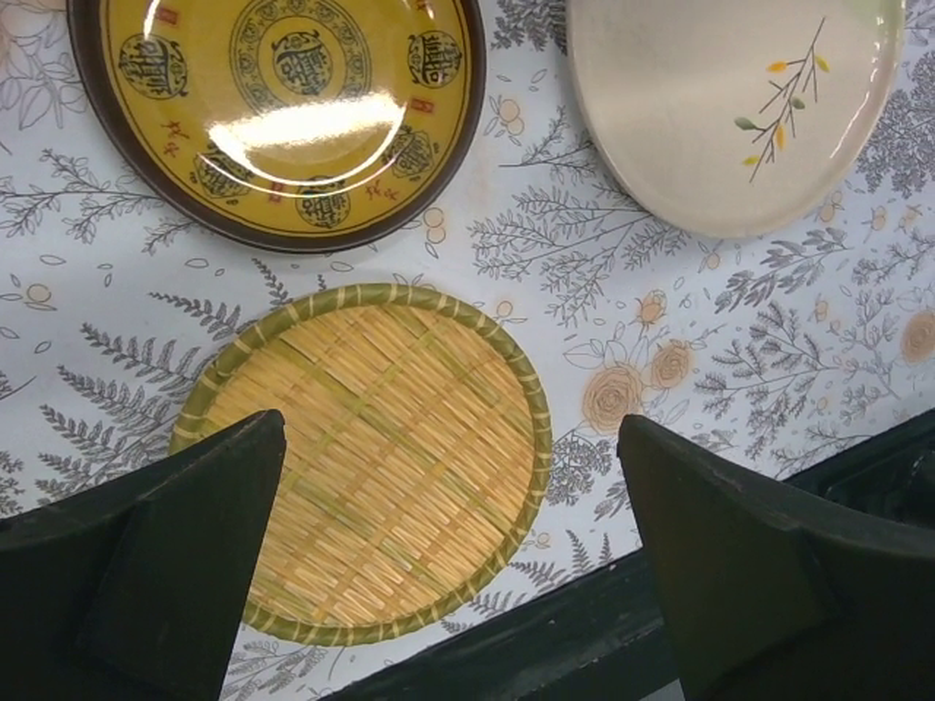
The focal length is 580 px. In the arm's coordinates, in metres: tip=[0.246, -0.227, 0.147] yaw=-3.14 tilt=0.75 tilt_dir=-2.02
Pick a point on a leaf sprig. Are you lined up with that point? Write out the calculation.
Leaf sprig: pixel (789, 101)
Where the gripper would land if lowered vertically: (358, 344)
Gap right in the picture ~ 0.241 m
Gap up in the picture ~ 0.119 m
Picture right, in the arm's axes = (cos(yaw), sin(yaw)) = (cos(-3.14), sin(-3.14)) = (-1.000, -0.002)
Picture up, in the arm's axes = (-sin(yaw), cos(yaw)) = (0.002, -1.000)
Move = gap right * picture right + gap up * picture up = 0.241 * (-1.000, -0.002) + 0.119 * (0.002, -1.000) = (-0.241, -0.119) m
Target = tip + move = (0.246, -0.227) + (-0.241, -0.119) = (0.005, -0.346) m
Distance to move = sqrt((-0.241)**2 + (-0.119)**2) = 0.269 m
Lined up (within 0.02 m)? 0.269 >= 0.02, so no
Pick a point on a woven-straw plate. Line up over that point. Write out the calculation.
Woven-straw plate: pixel (373, 459)
Where the gripper would land if lowered vertically: (358, 344)
Gap right in the picture ~ 0.008 m
Gap up in the picture ~ -0.058 m
Picture right, in the arm's axes = (cos(yaw), sin(yaw)) = (cos(-3.14), sin(-3.14)) = (-1.000, -0.002)
Picture up, in the arm's axes = (-sin(yaw), cos(yaw)) = (0.002, -1.000)
Move = gap right * picture right + gap up * picture up = 0.008 * (-1.000, -0.002) + (-0.058) * (0.002, -1.000) = (-0.008, 0.058) m
Target = tip + move = (0.246, -0.227) + (-0.008, 0.058) = (0.238, -0.169) m
Distance to move = sqrt((-0.008)**2 + 0.058**2) = 0.059 m
Lined up to begin with (within 0.02 m)? 0.059 >= 0.02, so no
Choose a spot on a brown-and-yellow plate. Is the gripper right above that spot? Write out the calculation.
Brown-and-yellow plate: pixel (285, 110)
Where the gripper would land if lowered vertically: (358, 344)
Gap right in the picture ~ -0.024 m
Gap up in the picture ~ 0.097 m
Picture right, in the arm's axes = (cos(yaw), sin(yaw)) = (cos(-3.14), sin(-3.14)) = (-1.000, -0.002)
Picture up, in the arm's axes = (-sin(yaw), cos(yaw)) = (0.002, -1.000)
Move = gap right * picture right + gap up * picture up = -0.024 * (-1.000, -0.002) + 0.097 * (0.002, -1.000) = (0.024, -0.097) m
Target = tip + move = (0.246, -0.227) + (0.024, -0.097) = (0.270, -0.324) m
Distance to move = sqrt(0.024**2 + (-0.097)**2) = 0.100 m
Lined up (within 0.02 m)? 0.100 >= 0.02, so no
